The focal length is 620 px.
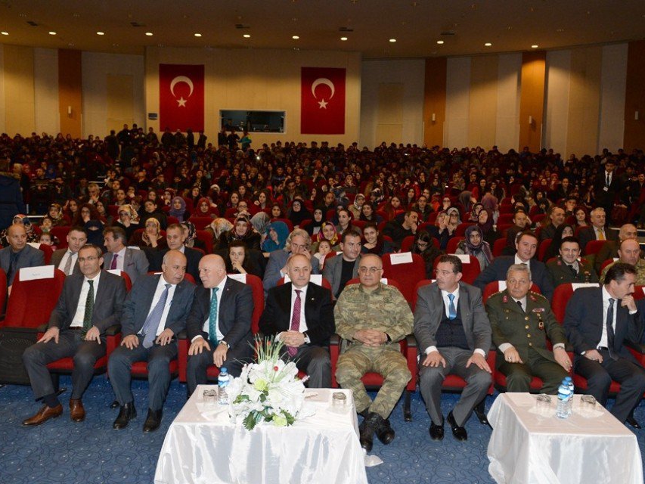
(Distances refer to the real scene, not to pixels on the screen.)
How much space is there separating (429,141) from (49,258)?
18.5 m

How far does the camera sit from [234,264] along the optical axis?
5.74m

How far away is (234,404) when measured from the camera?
3138mm

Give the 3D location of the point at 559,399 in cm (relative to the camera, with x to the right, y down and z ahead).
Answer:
(129, 86, 339)

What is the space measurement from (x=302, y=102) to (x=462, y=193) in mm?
11209

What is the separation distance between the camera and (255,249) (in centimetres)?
691

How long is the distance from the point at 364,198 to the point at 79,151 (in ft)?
34.1

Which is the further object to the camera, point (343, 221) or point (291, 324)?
point (343, 221)

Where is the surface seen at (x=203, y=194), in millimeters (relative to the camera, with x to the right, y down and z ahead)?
(-2532, -1002, 13178)

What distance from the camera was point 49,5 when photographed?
48.7 ft

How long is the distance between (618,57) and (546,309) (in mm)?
16602

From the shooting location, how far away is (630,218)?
11503 millimetres

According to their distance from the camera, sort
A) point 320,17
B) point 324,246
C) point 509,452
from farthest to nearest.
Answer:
point 320,17 > point 324,246 > point 509,452

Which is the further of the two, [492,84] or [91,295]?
[492,84]

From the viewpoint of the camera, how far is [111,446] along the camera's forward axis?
399 centimetres

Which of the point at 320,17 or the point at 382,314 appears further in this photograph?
the point at 320,17

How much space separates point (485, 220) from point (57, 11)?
12562 millimetres

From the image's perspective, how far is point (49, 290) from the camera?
197 inches

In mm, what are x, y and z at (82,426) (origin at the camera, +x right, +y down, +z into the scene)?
(-1654, 1272, 4276)

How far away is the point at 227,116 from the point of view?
22.0 metres

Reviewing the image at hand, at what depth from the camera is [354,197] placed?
1281 centimetres

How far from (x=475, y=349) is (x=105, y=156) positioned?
15971 mm

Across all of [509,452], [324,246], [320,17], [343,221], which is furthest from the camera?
[320,17]
